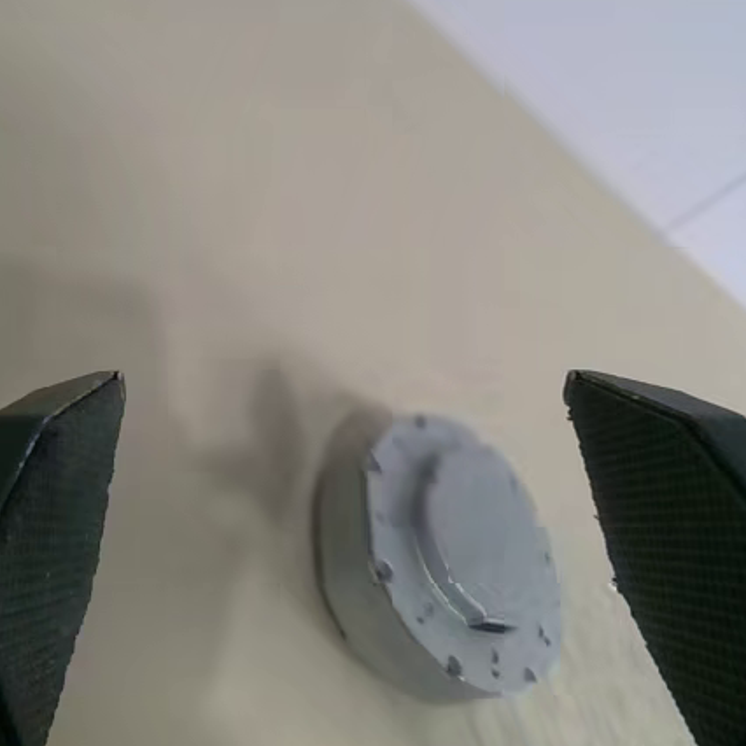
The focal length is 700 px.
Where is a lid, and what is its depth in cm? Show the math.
Location: (475, 534)
Edge pixels: (419, 414), (451, 702)
Size in the image = √((451 - 419)² + (702 - 414)²) = 290 px
Real size ≈ 8.4 cm
Depth = focal length × real size / size in the image = 700 × 8.4 / 290 = 20.3 cm
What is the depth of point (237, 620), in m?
0.19
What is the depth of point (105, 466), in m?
0.10
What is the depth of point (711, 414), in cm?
7.7
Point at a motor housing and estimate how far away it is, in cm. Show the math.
Location: (370, 601)
Edge pixels: (422, 416), (448, 702)
Size in the image = √((448 - 422)² + (702 - 416)²) = 287 px
Real size ≈ 8.4 cm
Depth = focal length × real size / size in the image = 700 × 8.4 / 287 = 20.5 cm
